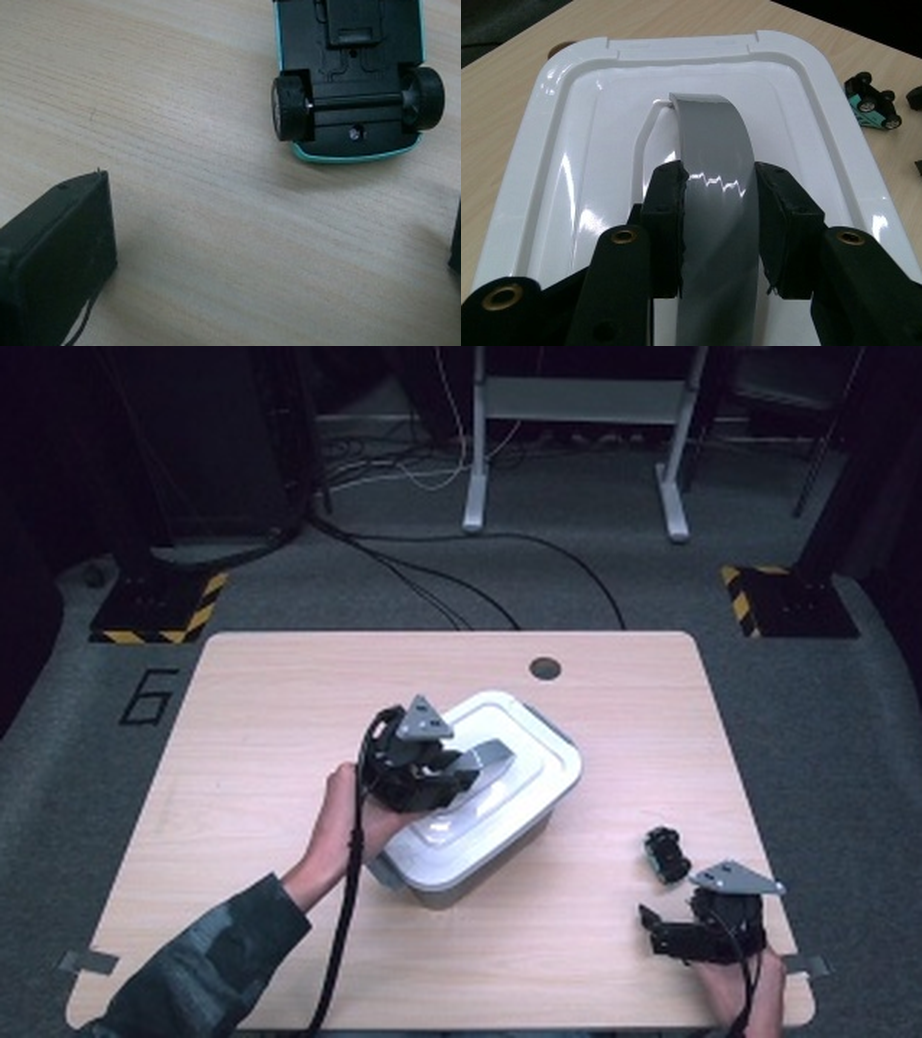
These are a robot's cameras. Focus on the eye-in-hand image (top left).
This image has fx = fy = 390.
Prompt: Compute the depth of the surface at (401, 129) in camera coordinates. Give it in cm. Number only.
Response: 10.1

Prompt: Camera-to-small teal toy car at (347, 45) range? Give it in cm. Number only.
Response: 9.8

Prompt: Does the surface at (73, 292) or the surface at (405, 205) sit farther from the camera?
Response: surface at (405, 205)

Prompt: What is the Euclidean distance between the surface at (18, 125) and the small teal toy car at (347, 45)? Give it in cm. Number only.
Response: 9.9

